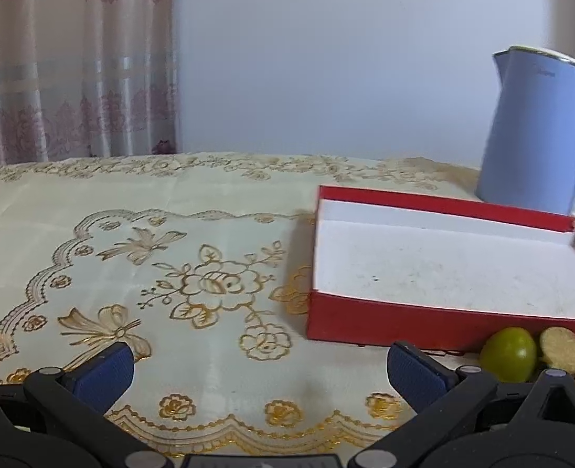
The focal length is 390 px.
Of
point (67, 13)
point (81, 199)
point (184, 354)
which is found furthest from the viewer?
point (67, 13)

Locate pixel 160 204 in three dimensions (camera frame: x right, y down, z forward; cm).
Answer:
(-13.6, -3.3, 40.7)

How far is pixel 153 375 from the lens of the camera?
0.628ft

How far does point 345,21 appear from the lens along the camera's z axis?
1007 millimetres

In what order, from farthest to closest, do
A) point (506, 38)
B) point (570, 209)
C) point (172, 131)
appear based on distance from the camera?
point (172, 131) > point (506, 38) > point (570, 209)

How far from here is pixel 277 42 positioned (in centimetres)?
109.3

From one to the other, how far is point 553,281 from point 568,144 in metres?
0.226

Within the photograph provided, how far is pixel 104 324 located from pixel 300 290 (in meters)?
0.138

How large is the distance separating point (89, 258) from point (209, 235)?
10.9cm

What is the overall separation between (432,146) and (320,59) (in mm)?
414

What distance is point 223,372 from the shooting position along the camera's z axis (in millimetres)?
202

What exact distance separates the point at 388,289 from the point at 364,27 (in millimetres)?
962

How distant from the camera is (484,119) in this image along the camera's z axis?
3.246 ft

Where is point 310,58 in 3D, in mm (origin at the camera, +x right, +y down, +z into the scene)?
(75, -523, 1087)

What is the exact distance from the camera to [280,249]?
33.7 cm

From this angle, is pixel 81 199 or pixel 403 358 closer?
pixel 403 358

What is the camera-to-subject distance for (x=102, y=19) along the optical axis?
0.924 metres

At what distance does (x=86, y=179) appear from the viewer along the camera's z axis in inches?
18.47

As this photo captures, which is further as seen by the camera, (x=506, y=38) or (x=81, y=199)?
(x=506, y=38)

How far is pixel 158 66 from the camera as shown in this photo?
1183 mm

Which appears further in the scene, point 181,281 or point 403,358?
point 181,281

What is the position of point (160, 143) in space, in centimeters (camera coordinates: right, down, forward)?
(-44.1, -32.0, 130.4)

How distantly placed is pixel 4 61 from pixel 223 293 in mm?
869
